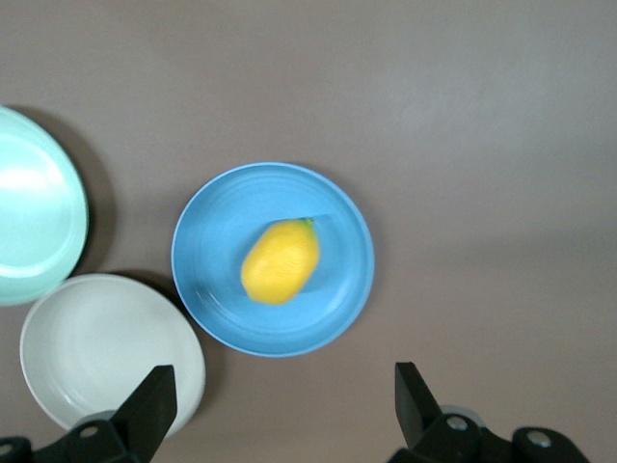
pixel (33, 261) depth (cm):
37.7
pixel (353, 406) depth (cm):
39.7
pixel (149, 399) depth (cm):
12.5
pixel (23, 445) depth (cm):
9.8
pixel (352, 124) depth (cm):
34.8
